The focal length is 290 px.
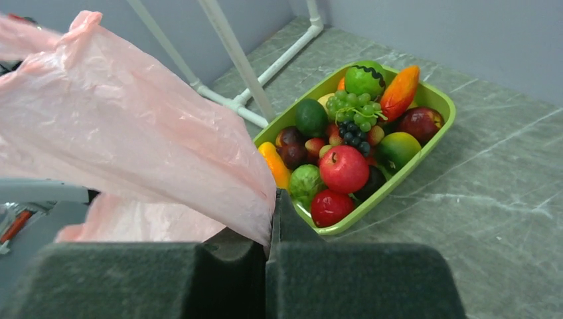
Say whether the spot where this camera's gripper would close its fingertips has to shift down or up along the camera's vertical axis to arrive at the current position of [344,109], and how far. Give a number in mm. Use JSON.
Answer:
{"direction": "up", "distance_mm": 103}

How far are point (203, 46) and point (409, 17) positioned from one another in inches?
23.55

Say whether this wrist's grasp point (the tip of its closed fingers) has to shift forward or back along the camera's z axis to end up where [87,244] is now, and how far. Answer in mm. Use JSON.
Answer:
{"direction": "back", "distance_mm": 116}

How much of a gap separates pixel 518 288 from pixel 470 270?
56 millimetres

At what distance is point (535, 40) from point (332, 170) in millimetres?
395

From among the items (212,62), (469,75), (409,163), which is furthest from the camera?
(212,62)

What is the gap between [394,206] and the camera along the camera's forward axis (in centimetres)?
50.9

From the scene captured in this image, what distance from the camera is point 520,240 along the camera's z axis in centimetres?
41.6

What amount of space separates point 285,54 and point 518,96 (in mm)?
563

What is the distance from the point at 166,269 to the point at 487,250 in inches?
20.32

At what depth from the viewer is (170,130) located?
101 millimetres

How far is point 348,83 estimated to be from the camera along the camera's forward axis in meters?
0.557

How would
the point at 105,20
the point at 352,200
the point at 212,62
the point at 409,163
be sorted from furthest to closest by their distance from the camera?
the point at 212,62, the point at 105,20, the point at 352,200, the point at 409,163

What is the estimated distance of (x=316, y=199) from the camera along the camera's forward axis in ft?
1.618

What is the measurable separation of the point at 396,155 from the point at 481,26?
0.291m

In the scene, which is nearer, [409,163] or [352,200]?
[409,163]

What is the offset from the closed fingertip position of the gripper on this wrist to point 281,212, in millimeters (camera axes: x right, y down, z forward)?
(4, 1, -43)

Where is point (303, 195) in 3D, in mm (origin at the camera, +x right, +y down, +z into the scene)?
(31, 67, 525)

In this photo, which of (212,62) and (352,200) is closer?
(352,200)

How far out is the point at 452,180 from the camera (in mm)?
499

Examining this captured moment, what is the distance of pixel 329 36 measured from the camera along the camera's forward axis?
85.9cm

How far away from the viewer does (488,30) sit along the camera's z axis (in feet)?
1.692

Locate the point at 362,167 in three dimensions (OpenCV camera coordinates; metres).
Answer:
(0.118, 0.015, 0.449)

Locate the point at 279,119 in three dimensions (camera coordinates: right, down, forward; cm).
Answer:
(-1.6, -8.3, 61.7)

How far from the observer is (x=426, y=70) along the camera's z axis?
65.8cm

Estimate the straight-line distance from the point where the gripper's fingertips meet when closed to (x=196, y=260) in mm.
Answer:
117

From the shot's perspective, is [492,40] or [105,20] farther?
[105,20]
